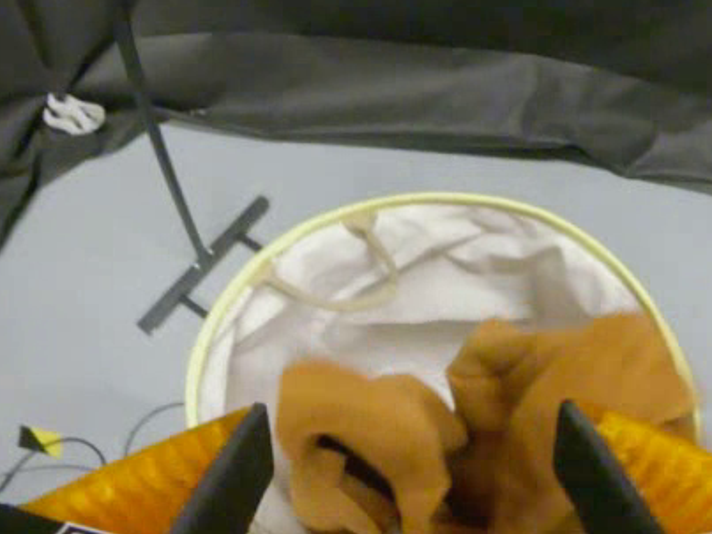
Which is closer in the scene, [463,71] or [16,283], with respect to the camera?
[463,71]

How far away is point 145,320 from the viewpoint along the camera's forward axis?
42.50 inches

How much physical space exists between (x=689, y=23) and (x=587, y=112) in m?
0.30

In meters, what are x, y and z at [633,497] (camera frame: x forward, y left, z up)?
(0.103, -0.055, -0.059)

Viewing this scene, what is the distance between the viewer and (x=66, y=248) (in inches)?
45.72

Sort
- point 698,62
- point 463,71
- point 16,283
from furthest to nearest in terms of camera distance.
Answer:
point 16,283 > point 463,71 > point 698,62

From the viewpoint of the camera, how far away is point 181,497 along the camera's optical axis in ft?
0.38

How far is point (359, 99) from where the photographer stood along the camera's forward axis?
41.08 inches

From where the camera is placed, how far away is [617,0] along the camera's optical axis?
28.17 inches

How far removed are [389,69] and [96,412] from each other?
3.072ft

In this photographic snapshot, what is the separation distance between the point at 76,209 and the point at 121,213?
0.12 metres

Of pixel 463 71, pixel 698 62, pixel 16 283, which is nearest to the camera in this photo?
pixel 698 62

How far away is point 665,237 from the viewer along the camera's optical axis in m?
1.05

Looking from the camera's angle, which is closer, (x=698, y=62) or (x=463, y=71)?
(x=698, y=62)

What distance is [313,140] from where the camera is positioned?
3.865 feet

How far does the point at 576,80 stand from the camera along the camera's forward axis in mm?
930

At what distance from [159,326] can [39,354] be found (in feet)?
0.99

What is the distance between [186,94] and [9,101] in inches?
15.37

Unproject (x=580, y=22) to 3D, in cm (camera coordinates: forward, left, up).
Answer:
(77.3, -34.8, 43.1)

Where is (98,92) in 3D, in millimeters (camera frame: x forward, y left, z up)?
(1077, 561, 388)

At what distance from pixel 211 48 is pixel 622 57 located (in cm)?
72.9

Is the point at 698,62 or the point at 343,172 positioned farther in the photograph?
the point at 343,172

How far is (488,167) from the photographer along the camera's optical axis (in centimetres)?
114.4
